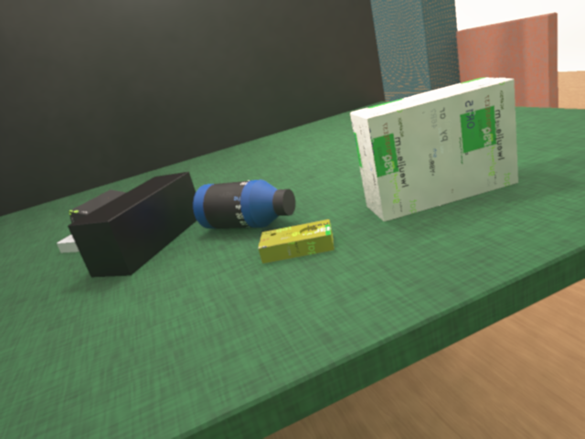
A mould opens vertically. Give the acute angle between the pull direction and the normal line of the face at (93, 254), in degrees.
~90 degrees
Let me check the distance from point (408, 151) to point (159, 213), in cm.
~29.4 centimetres
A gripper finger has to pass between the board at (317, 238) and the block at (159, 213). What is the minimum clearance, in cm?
~14.2 centimetres
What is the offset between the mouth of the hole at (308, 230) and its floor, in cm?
~0.3 centimetres
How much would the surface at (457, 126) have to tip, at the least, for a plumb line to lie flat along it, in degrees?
~0 degrees
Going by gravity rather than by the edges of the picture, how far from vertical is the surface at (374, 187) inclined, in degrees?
~1 degree
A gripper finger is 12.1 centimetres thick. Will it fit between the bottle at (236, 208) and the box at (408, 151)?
nope
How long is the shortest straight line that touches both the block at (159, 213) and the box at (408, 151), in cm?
~23.5 centimetres
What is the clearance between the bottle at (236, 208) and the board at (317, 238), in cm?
~3.4 centimetres
